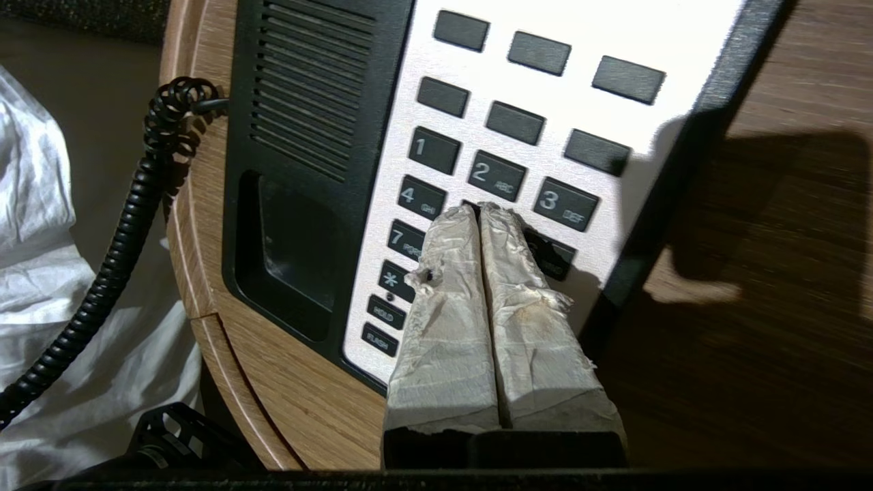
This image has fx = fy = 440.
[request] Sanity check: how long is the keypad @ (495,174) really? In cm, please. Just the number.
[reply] 1.4
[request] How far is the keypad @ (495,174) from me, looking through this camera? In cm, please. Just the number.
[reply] 11.8
